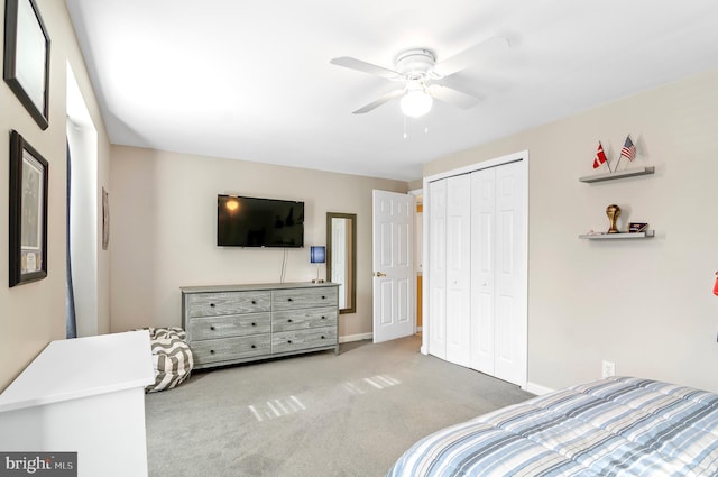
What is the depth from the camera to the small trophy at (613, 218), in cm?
268.2
